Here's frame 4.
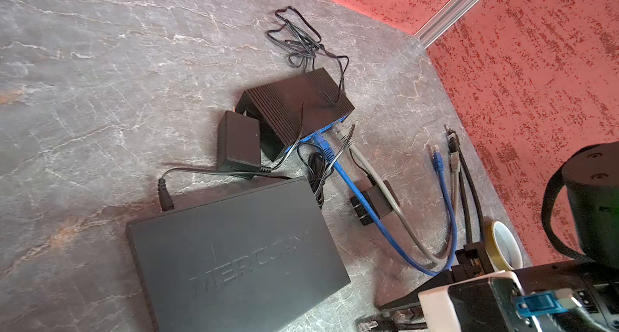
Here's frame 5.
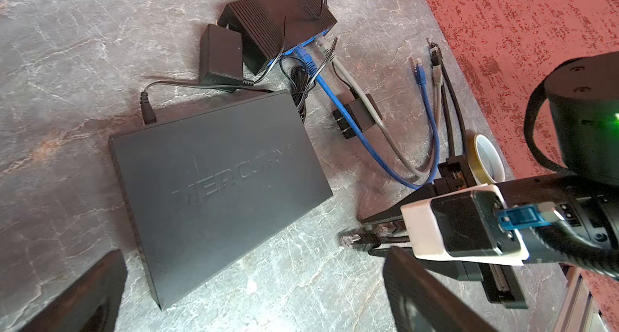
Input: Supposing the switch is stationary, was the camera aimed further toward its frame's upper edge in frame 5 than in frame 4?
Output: No
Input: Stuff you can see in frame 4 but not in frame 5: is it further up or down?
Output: Up
